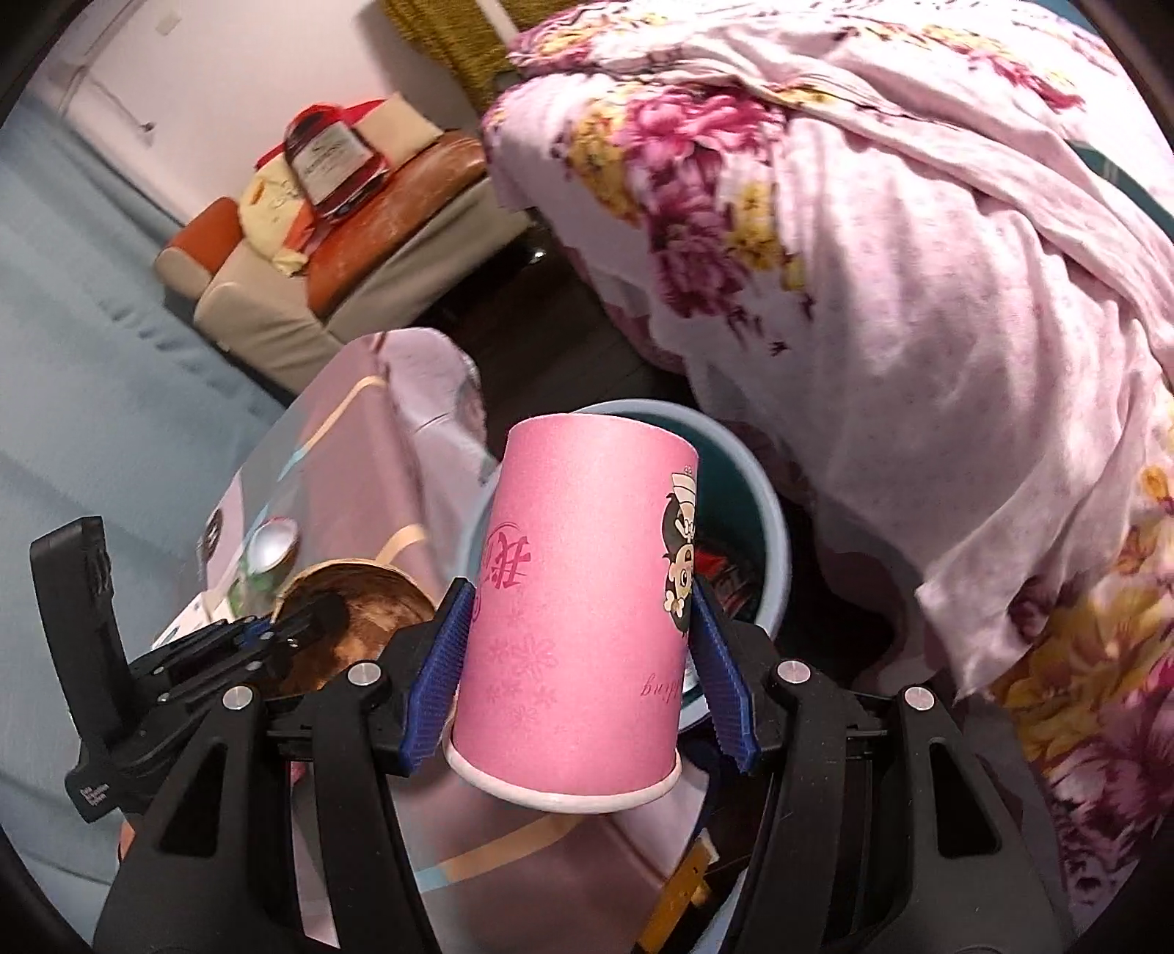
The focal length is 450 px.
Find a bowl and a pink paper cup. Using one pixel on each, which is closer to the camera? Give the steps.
Bowl: pixel (353, 617), depth ≈ 20.8 cm
Pink paper cup: pixel (580, 602), depth ≈ 9.2 cm
Comparison: 9.2 < 20.8
Closer: pink paper cup
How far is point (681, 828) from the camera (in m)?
0.25
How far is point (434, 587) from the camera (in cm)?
27.3
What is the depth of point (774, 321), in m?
0.24
